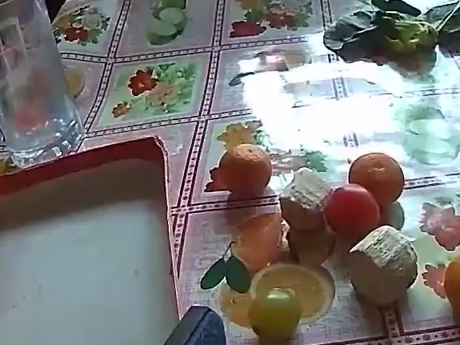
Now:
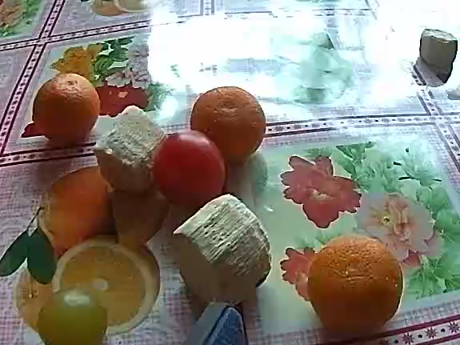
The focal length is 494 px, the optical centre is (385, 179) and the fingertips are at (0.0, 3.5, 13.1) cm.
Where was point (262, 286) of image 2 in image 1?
[410, 287]
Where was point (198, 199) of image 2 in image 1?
[361, 231]
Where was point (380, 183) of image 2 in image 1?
out of view
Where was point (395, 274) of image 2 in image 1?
out of view
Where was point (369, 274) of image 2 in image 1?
out of view
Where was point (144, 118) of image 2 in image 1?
[314, 175]
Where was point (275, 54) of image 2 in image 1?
[400, 127]
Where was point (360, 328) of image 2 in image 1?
out of view
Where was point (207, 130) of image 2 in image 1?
[364, 183]
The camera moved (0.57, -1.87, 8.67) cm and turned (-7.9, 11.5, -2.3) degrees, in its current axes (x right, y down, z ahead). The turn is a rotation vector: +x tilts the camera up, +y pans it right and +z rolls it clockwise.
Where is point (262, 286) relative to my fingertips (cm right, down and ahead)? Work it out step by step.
In image 1: (410, 287)
Lens distortion: small
With the camera's turn undone = (410, 287) rotated by (7.9, -11.5, 2.3) degrees = (308, 217)
Parallax in y = 217 − 286 = -69 px
Pixels from centre = 217 − 179 = 38 px
Depth = (focal length × move down − pixels from centre × move ahead) / parallax = (494 × (-1.87) − 38 × 8.67) / (-69) = (-923.78 − 329.46) / (-69) = -1253.24 / (-69) = 18.2 cm
Right of the camera ≈ -4.7 cm
Down from the camera ≈ 4.1 cm
From the fingertips = (right, down, depth) − fingertips = (-4.7, 4.1, 18.2) − (0.0, 3.5, 13.1) = (-4.7, 0.6, 5.1) cm
Would closing now pinch that exact spot? no
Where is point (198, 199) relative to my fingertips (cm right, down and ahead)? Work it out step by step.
In image 1: (361, 231)
Lens distortion: too large to triangulate
Depth by eye ≈ 19.8 cm
Right of the camera ≈ -7.9 cm
Down from the camera ≈ 0.8 cm
From the fingertips = (right, down, depth) − fingertips = (-7.9, 0.8, 19.8) − (0.0, 3.5, 13.1) = (-7.9, -2.7, 6.7) cm
Would closing now pinch that exact spot? no
